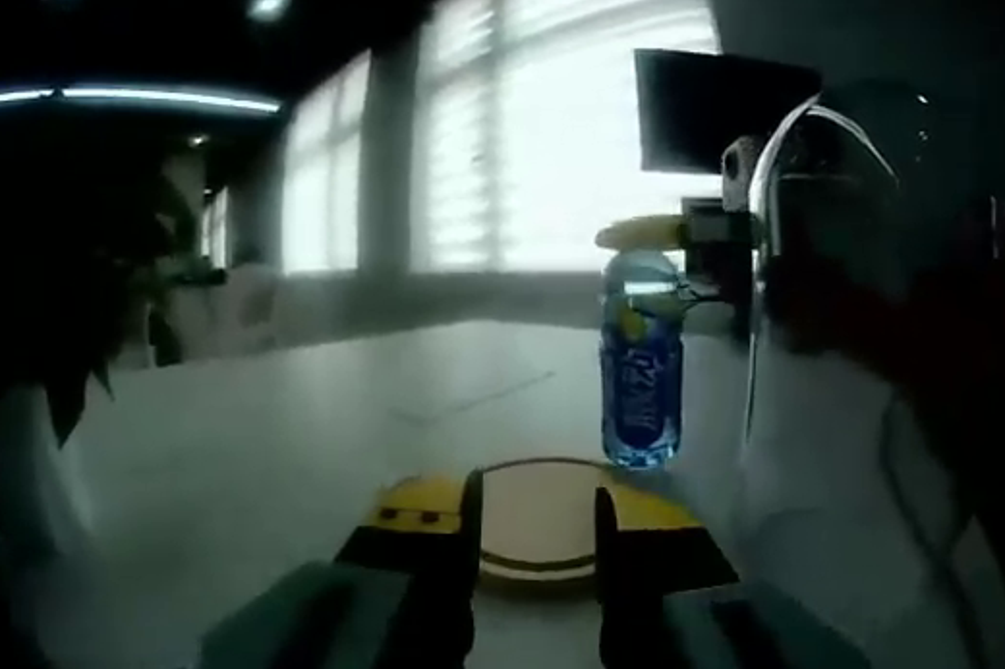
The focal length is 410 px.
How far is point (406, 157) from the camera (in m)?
2.300
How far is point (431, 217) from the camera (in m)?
2.179
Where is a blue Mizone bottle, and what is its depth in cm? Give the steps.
Pixel: (640, 327)
Endpoints: (602, 359), (681, 359)
Span in pixels = 681 - 602 = 79 px
Actual span ≈ 6.5 cm
Depth = focal length · actual span / span in pixels = 410 · 6.5 / 79 = 33.7 cm
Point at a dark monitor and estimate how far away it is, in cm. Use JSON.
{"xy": [700, 103], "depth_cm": 100.6}
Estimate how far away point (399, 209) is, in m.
2.334
